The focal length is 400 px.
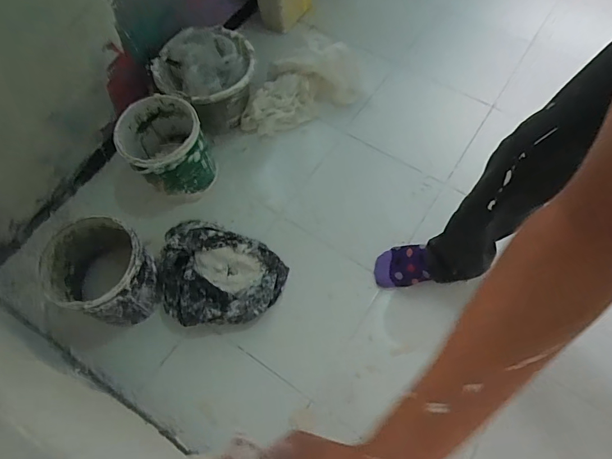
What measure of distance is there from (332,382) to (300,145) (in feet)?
1.975

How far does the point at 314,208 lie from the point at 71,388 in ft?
2.127

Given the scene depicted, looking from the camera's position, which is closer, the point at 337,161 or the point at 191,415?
the point at 191,415

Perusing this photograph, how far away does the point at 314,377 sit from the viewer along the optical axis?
0.806 metres

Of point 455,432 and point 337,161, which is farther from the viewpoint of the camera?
point 337,161

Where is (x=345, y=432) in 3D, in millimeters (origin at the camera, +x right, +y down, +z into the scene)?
(74, 381, 750)

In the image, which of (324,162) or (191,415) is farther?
(324,162)

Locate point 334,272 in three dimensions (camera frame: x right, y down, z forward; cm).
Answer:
(6.7, 10.1, 92.8)

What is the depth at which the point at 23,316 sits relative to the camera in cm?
88.1

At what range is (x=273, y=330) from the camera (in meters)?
0.853

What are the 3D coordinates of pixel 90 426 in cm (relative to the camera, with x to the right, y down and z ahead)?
(-31.0, 28.3, 57.4)

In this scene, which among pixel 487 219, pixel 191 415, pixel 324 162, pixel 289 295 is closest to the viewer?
pixel 487 219

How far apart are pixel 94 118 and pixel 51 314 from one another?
500mm

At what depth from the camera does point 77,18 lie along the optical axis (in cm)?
92.6

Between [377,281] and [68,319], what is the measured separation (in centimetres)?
70.5

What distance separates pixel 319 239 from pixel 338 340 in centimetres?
26.1

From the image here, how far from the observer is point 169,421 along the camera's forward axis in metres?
0.772

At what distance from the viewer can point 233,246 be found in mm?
931

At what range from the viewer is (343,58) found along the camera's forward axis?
3.522 ft

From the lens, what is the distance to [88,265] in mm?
882

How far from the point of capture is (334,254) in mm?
961

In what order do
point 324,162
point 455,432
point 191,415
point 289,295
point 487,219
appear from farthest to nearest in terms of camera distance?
point 324,162 > point 289,295 > point 191,415 > point 487,219 > point 455,432

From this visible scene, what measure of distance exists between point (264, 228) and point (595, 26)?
135.6 cm
